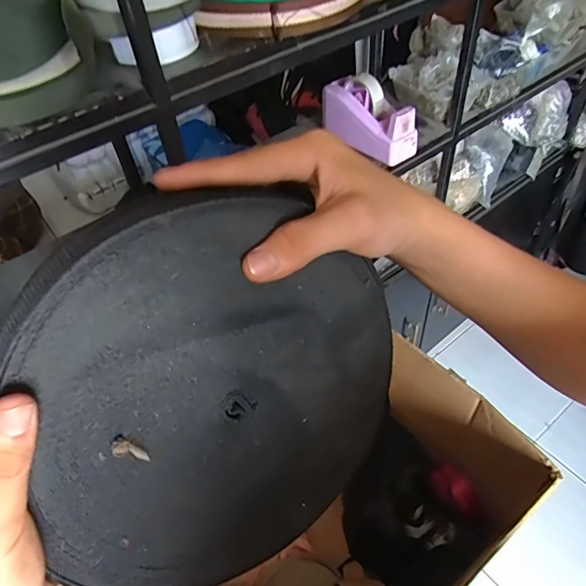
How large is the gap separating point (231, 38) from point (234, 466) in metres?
0.50

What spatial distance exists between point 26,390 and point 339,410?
17.8 centimetres

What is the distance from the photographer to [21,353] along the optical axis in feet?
0.61

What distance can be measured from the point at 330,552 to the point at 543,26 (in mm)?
1101

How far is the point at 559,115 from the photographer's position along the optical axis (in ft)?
4.11

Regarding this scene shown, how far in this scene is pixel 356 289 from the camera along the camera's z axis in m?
0.27

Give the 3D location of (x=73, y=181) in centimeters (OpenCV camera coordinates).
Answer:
(-111.0, -56.4, 232.8)

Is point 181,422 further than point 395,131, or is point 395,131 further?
point 395,131

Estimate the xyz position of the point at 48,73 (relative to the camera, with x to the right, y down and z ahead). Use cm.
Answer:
(-23.8, -21.4, 44.8)

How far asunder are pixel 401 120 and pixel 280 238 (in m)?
0.66

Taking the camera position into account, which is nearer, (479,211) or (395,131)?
(395,131)

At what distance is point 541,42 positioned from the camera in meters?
0.98

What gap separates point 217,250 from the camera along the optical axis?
218 mm

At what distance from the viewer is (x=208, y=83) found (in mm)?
525

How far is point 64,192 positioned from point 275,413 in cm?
267.1

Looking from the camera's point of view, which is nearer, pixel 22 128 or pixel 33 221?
pixel 22 128

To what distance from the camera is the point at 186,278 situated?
0.21m

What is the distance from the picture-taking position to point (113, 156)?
233.0 cm

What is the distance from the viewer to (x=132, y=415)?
0.22 m

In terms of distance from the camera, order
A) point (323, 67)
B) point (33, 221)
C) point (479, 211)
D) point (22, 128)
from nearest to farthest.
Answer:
point (22, 128)
point (479, 211)
point (323, 67)
point (33, 221)

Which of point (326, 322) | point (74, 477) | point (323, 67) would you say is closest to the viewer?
point (74, 477)

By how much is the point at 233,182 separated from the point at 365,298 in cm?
10.6

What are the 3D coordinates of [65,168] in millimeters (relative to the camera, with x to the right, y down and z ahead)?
(-1124, -616, 2273)
